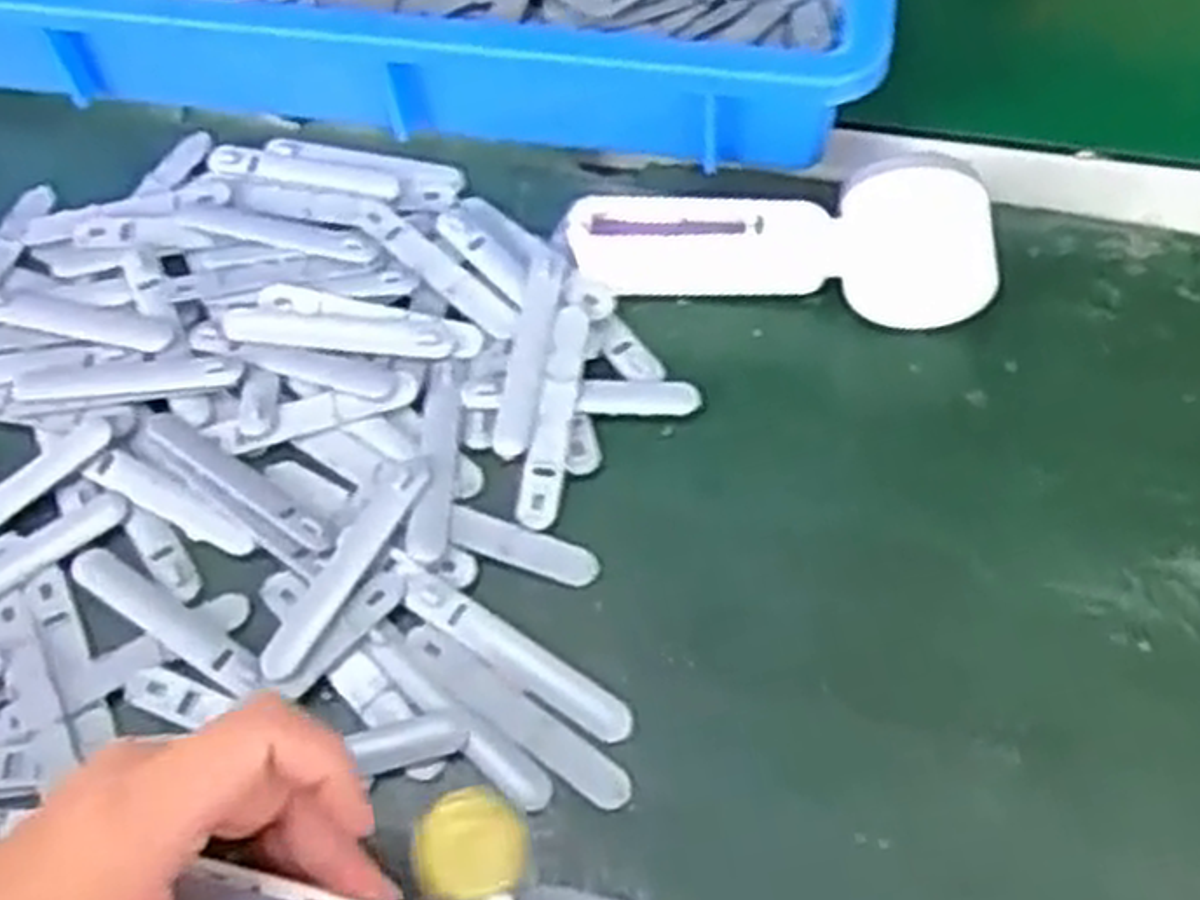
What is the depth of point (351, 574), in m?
0.503
